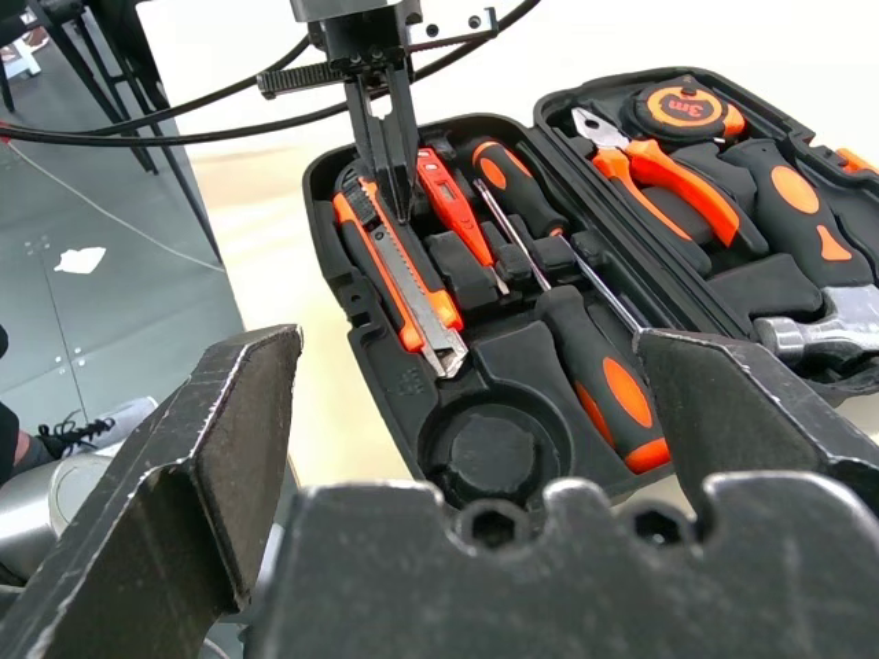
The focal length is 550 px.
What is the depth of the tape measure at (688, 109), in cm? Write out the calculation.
Physical size: about 5.9 cm
Endpoints: (633, 117), (728, 104)
Apparent size = sqrt((728 - 633)^2 + (117 - 104)^2) = 96 px
Depth = focal length * physical size / apparent size = 550 * 5.9 / 96 = 33.8 cm
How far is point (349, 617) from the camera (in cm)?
4.2
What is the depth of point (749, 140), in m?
0.312
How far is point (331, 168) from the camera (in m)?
0.326
